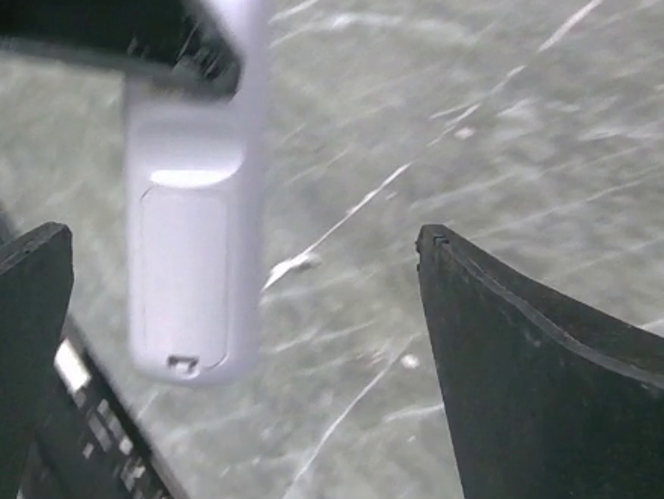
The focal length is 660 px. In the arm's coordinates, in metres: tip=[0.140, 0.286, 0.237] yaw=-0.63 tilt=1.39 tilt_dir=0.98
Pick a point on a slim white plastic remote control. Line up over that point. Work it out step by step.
Slim white plastic remote control: at (194, 140)
Spot straight below the gripper: (346, 402)
Offset right in the image ≈ -0.022 m
Offset up in the image ≈ 0.043 m
Image right, in the arm's axes = (cos(yaw), sin(yaw)) = (cos(-0.63), sin(-0.63)) = (0.808, -0.589)
Image up, in the arm's axes = (-sin(yaw), cos(yaw)) = (0.589, 0.808)
Move = offset right · image right + offset up · image up = -0.022 · (0.808, -0.589) + 0.043 · (0.589, 0.808) = (0.008, 0.048) m
Target = tip + move = (0.140, 0.286) + (0.008, 0.048) = (0.148, 0.334) m
Length of the move = √(0.008² + 0.048²) = 0.049 m
Lined up before moving (within 0.02 m)? 0.049 ≥ 0.02, so no
